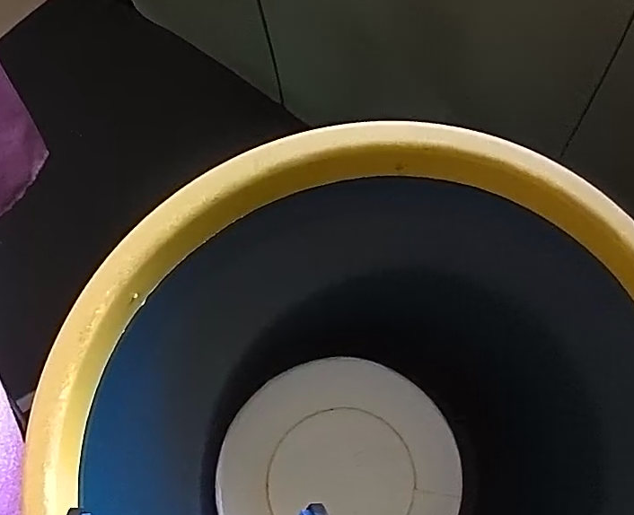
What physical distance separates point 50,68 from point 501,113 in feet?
2.843

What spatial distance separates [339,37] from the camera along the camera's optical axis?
59.9 centimetres

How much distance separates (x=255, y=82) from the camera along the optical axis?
0.870 m

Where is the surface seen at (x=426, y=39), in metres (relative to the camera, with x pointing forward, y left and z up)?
(0.492, -0.110, 0.209)

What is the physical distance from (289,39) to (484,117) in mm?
293

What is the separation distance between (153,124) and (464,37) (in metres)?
0.582

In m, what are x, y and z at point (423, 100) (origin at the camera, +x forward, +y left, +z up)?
(0.573, -0.118, 0.170)

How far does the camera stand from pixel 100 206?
2.684ft

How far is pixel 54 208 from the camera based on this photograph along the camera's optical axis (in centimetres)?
82.0

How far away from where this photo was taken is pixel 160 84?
908 mm

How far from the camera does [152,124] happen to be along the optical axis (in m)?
0.876

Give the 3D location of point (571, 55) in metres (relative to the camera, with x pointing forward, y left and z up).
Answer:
(0.365, -0.194, 0.159)

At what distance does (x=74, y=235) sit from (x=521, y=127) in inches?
25.59

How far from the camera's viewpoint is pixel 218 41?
0.841 metres

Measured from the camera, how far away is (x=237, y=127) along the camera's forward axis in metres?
0.856

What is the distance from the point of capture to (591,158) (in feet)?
1.391
